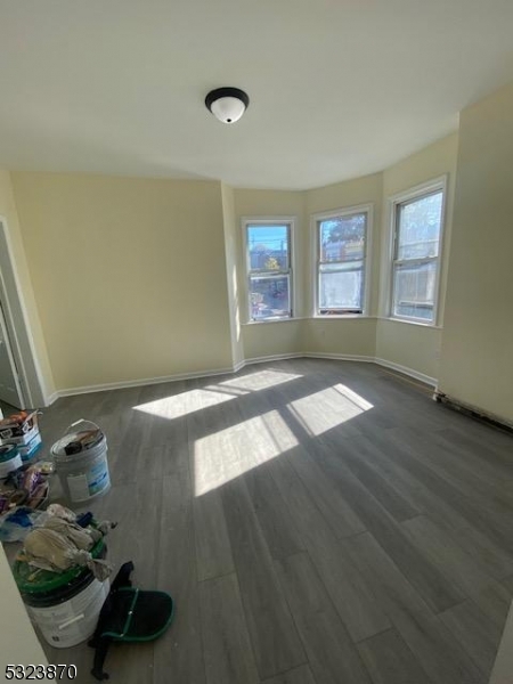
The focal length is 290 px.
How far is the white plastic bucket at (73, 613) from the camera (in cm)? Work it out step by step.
Edge pixels: (29, 613), (109, 580)
Real span ≈ 33.6 cm
Span in pixels = √((109 - 29)² + (613 - 580)²) = 87 px
Distance = focal length · real span / span in pixels = 290 · 33.6 / 87 = 112.0 cm
